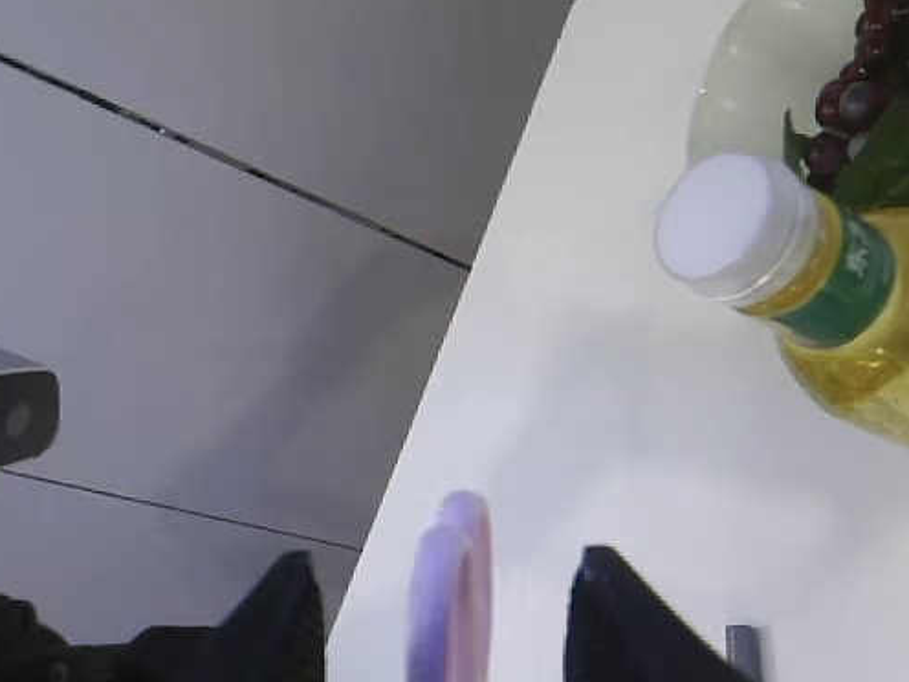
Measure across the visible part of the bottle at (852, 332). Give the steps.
True span ≈ 6.6 cm
Edges: (821, 403), (908, 209)
Span in the image = √((908 - 821)² + (403 - 209)²) = 213 px
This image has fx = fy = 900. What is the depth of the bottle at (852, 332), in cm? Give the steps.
Distance = focal length · true span / span in the image = 900 · 6.6 / 213 = 27.9 cm
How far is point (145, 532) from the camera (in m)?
1.136
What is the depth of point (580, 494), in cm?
56.4
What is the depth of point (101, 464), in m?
1.080
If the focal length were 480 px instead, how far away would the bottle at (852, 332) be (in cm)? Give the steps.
Distance = focal length · true span / span in the image = 480 · 6.6 / 213 = 14.9 cm
